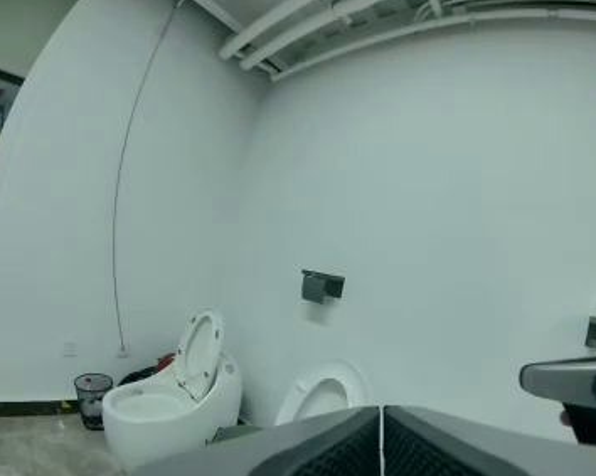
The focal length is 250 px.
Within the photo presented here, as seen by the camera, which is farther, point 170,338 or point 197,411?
point 170,338

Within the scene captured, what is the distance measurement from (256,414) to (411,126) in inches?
70.88

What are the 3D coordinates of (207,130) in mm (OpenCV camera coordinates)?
(-669, -777, 1864)

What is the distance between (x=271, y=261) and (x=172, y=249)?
73.9 centimetres

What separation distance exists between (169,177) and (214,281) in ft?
2.584

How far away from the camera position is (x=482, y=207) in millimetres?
773

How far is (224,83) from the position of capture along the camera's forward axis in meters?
1.906

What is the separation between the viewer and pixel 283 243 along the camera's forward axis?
57.86 inches

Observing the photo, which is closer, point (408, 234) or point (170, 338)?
point (408, 234)

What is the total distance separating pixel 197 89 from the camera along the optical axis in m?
1.779

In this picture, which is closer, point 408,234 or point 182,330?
point 408,234

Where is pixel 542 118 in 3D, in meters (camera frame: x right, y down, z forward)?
(0.903, -0.531, 0.667)

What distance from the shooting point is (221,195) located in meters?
1.968

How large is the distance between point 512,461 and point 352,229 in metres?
1.145

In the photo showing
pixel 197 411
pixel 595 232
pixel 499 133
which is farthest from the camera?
pixel 197 411

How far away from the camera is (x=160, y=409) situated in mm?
1067

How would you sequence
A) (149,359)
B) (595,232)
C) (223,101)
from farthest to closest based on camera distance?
1. (223,101)
2. (149,359)
3. (595,232)

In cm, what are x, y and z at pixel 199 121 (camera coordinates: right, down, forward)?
(-72.0, -82.1, 181.4)

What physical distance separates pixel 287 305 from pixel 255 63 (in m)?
1.769

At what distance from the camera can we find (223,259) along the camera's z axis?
74.93 inches

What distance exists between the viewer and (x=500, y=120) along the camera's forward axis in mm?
789

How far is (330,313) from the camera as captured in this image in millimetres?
1136

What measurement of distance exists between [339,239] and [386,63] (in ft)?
3.565
